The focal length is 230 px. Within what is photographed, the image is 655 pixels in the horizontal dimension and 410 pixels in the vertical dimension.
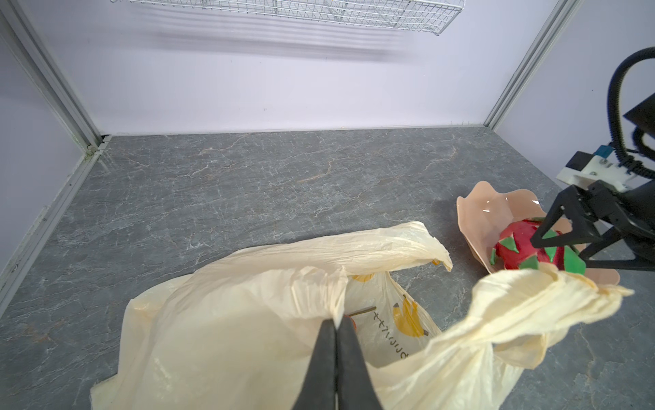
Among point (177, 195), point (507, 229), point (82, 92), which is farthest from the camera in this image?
point (82, 92)

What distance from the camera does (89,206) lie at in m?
0.409

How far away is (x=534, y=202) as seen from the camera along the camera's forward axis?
455mm

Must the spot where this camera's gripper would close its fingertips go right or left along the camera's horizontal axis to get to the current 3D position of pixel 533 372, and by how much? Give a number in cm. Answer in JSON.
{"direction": "right", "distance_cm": 28.4}

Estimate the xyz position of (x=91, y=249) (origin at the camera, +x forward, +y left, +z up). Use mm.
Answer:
(359, 374, -69)

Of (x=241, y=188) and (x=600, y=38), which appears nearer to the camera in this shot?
(x=241, y=188)

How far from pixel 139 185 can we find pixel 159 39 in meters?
0.279

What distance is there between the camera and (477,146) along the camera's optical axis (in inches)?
28.06

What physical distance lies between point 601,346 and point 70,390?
720 millimetres

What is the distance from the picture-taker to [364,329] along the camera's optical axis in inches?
12.61

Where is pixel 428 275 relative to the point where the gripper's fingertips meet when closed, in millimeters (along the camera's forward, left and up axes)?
(307, -169, -68)

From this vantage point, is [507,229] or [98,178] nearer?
[507,229]

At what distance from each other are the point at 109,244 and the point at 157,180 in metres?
0.142

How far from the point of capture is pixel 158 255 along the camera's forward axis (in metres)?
0.366

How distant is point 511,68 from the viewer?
0.719m

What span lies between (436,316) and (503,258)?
16.4 centimetres

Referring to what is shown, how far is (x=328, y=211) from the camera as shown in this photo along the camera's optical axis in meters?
0.468

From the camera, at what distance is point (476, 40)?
0.634 metres

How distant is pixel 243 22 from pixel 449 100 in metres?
0.623

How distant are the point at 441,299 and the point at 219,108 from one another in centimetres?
62.3

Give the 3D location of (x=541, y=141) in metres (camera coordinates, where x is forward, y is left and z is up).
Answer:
(0.695, -0.636, 0.171)

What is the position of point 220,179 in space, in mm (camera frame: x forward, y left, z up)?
(489, 236, 46)

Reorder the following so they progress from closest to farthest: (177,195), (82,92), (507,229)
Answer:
(507,229)
(177,195)
(82,92)

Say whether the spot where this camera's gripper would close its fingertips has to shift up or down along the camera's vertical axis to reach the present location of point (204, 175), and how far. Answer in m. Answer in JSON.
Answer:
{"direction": "up", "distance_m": 0.105}

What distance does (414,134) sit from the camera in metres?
0.709

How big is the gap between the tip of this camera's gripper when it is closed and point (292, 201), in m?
0.392

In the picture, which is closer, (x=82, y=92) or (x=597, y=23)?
(x=82, y=92)
